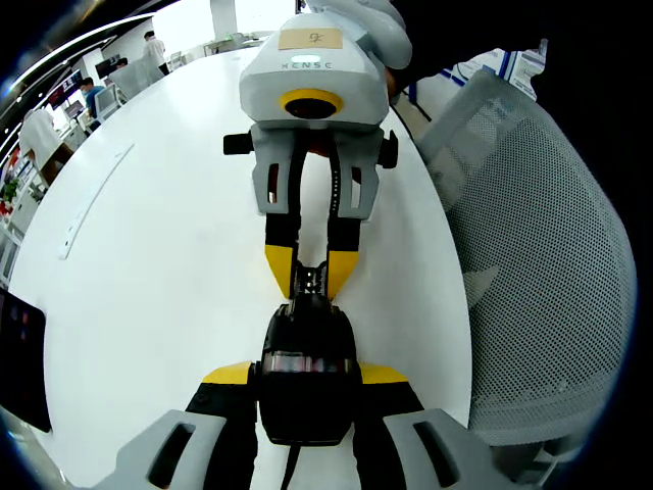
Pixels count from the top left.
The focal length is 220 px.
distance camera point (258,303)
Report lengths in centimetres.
17.8 cm

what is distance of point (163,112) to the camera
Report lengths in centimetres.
38.7 cm

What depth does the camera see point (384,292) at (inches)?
7.3 in

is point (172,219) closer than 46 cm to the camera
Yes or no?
yes

